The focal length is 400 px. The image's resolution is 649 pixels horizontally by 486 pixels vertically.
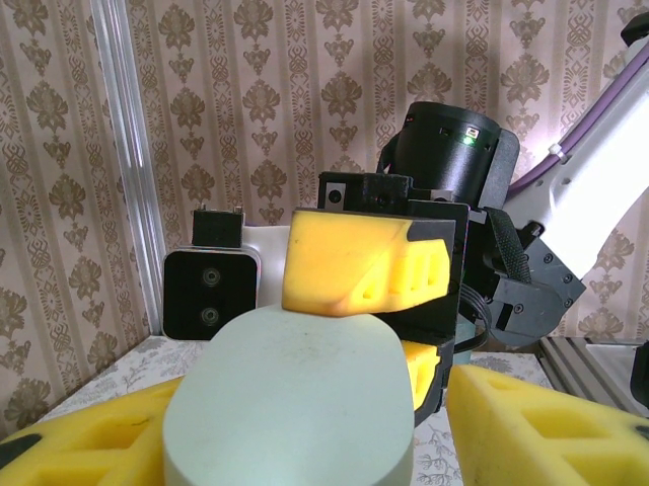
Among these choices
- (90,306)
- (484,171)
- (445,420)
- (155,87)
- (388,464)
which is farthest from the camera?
(155,87)

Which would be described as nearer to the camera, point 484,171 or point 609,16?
point 484,171

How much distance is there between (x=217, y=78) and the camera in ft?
2.25

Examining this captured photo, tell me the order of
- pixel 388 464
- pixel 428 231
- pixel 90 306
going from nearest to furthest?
1. pixel 388 464
2. pixel 428 231
3. pixel 90 306

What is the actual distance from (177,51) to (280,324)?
2.445ft

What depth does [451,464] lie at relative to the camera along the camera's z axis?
16.93 inches

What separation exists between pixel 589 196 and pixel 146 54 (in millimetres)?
733

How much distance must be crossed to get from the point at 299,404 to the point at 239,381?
0.01 m

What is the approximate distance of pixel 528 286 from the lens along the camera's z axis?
0.23 metres

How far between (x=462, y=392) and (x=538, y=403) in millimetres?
15

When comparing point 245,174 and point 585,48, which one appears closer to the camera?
point 585,48

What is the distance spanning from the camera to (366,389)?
0.07 metres

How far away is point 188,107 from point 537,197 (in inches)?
24.95

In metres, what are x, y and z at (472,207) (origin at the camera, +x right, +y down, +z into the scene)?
(0.086, -0.022, 0.236)

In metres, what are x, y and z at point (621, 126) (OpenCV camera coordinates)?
(0.187, -0.075, 0.249)

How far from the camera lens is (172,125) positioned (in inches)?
28.50

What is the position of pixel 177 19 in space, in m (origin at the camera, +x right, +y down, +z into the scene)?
(-0.258, -0.386, 0.674)

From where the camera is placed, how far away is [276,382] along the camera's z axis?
0.07 m

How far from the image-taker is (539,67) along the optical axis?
58.9cm

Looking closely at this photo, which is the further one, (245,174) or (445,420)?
(245,174)

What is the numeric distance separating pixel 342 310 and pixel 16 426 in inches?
25.95

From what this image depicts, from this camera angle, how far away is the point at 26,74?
0.55 metres

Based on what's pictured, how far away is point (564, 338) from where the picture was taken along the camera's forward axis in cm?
66.9
